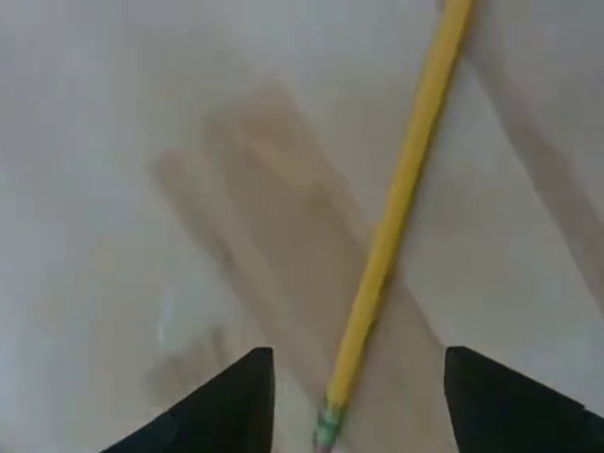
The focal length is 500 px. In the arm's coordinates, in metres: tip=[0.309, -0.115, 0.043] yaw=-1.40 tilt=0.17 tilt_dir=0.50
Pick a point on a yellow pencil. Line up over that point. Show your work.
Yellow pencil: pixel (392, 231)
Going straight down, the gripper lands at: (358, 323)
Error right in the picture ≈ 0.009 m
Error up in the picture ≈ 0.027 m
Picture right, in the arm's axes = (cos(yaw), sin(yaw)) = (cos(-1.40), sin(-1.40)) = (0.170, -0.985)
Picture up, in the arm's axes = (-sin(yaw), cos(yaw)) = (0.985, 0.170)
Move = error right × picture right + error up × picture up = 0.009 × (0.170, -0.985) + 0.027 × (0.985, 0.170) = (0.028, -0.004) m
New position = tip + move = (0.309, -0.115) + (0.028, -0.004) = (0.337, -0.119) m
Length of the move = √(0.028² + (-0.004)²) = 0.028 m
Lined up before the move (within 0.02 m)? 0.028 ≥ 0.02, so no
